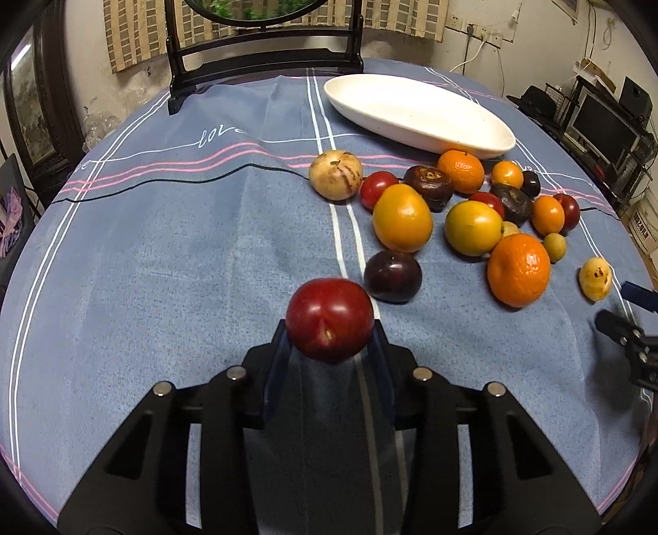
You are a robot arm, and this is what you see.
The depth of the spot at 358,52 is 35cm.
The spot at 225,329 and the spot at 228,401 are 7cm apart.
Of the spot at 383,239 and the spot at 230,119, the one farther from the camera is the spot at 230,119.
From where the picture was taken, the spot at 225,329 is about 12cm away.
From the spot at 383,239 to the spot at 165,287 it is 14cm.
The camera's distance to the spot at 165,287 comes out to 13cm.
